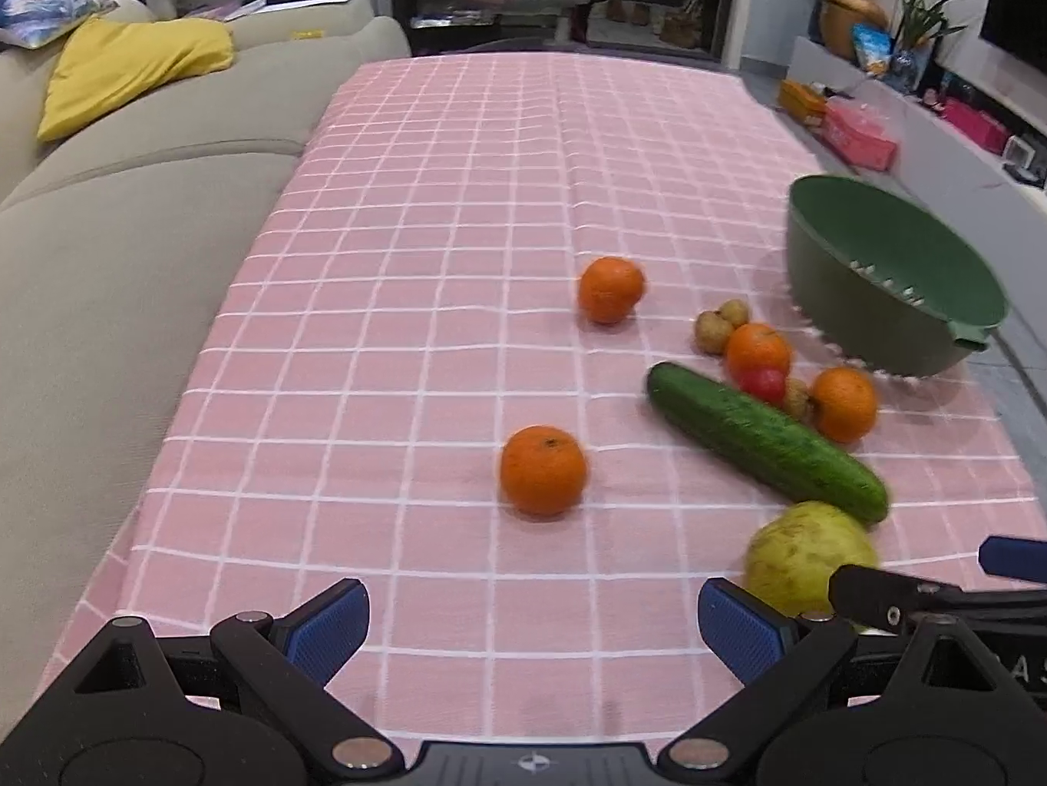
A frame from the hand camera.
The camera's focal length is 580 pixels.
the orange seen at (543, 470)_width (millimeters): 44
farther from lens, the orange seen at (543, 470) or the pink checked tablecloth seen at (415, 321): pink checked tablecloth
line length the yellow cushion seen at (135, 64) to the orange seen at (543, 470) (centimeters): 123.4
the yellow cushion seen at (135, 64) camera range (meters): 0.745
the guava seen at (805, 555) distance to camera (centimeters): 21.9
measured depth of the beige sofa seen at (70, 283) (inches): 16.1
